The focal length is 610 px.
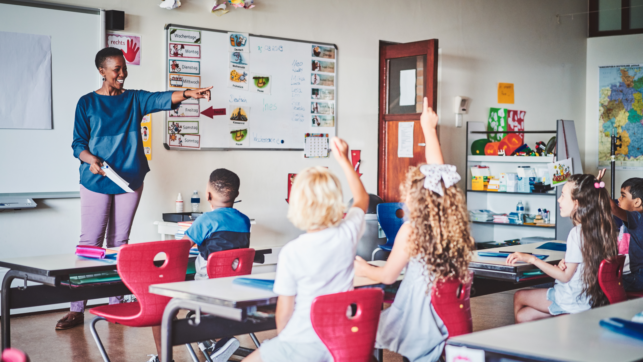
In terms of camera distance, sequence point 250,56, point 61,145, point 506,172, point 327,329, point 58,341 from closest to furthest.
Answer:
point 327,329
point 58,341
point 61,145
point 250,56
point 506,172

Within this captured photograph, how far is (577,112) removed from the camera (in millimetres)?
8344

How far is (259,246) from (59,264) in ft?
8.07

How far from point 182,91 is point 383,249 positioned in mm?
1980

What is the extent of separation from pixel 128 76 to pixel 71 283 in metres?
2.39

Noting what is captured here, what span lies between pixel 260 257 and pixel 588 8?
24.0 feet

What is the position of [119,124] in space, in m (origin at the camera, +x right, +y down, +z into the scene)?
(-1.32, -0.37, 3.95)

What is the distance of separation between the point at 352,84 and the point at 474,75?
6.07 ft

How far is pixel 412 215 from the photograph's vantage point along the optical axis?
2.17 m

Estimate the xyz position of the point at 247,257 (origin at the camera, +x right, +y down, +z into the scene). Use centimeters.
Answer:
(-33, 34, 270)

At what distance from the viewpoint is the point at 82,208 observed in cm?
393

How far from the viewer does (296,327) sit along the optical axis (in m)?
1.86

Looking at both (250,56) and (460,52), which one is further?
(460,52)

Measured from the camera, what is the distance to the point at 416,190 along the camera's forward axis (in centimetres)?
218

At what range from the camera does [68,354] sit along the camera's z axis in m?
3.35

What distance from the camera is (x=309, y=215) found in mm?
1866

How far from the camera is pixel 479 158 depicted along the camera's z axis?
673cm

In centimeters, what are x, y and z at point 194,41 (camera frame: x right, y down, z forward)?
(-101, -111, 485)

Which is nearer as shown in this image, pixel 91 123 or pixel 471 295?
pixel 471 295

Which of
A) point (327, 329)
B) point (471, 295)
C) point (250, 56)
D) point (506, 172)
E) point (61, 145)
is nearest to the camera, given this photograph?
point (327, 329)

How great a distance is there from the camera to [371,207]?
552cm

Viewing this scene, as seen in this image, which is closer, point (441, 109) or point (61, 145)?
point (61, 145)

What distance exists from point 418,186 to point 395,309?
1.53 ft
